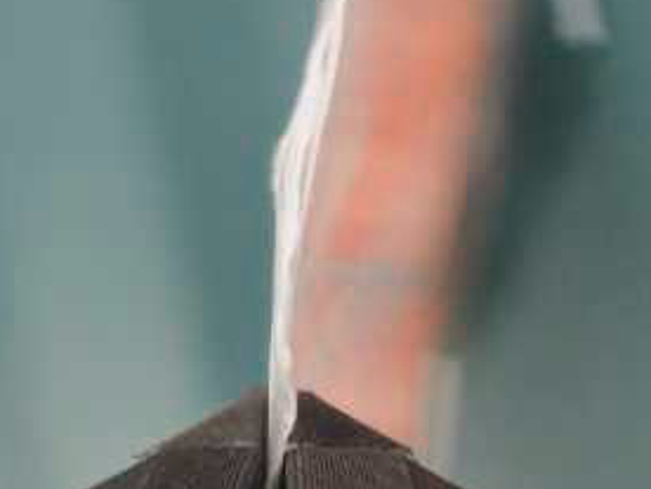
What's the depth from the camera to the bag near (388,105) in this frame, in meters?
Around 0.345 meters.
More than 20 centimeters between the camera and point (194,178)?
yes
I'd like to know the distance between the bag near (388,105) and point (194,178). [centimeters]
5.0 centimeters or so.
